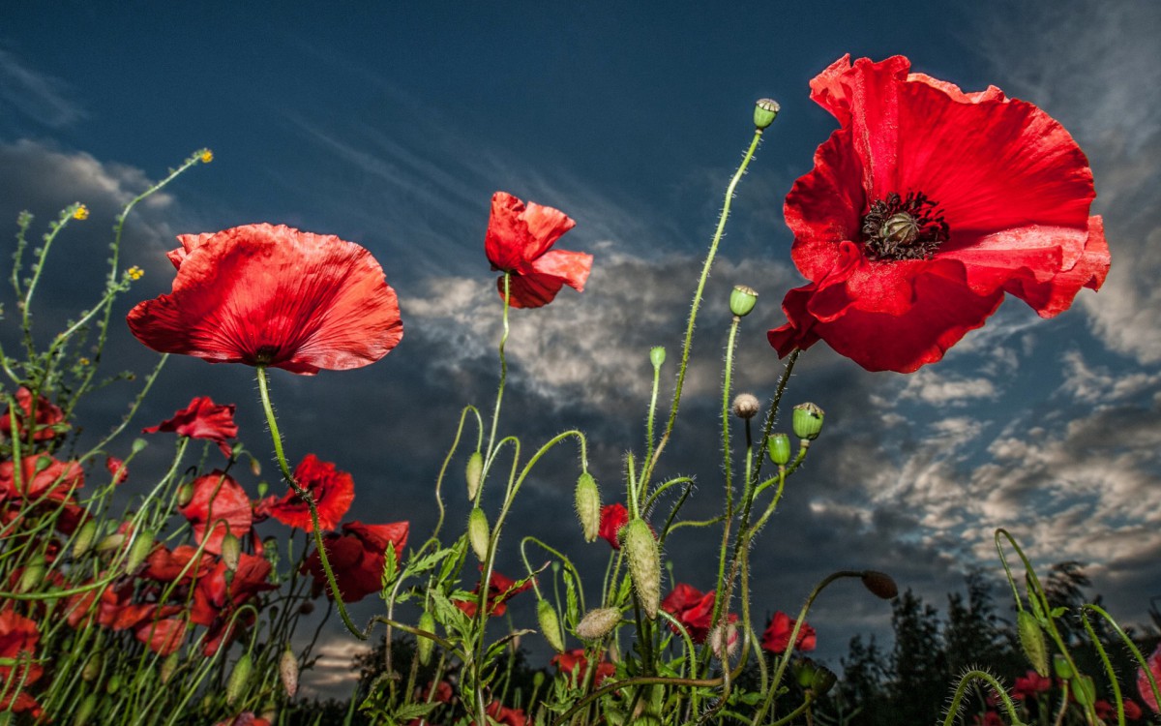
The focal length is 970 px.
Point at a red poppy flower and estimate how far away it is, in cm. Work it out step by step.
Location: (931, 216)
Edges: (768, 335), (1082, 156)
Apparent size = sqrt((1082 - 768)**2 + (335 - 156)**2) = 361 px
Physical size ~ 7.2 cm
Depth = focal length * physical size / apparent size = 970 * 7.2 / 361 = 19.3 cm
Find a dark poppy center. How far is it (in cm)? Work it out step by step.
Location: (904, 227)
Edges: (863, 233), (946, 222)
Apparent size = sqrt((946 - 863)**2 + (233 - 222)**2) = 84 px
Physical size ~ 1.8 cm
Depth = focal length * physical size / apparent size = 970 * 1.8 / 84 = 20.8 cm
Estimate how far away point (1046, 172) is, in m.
0.194
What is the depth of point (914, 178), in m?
0.203
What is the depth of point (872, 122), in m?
0.196
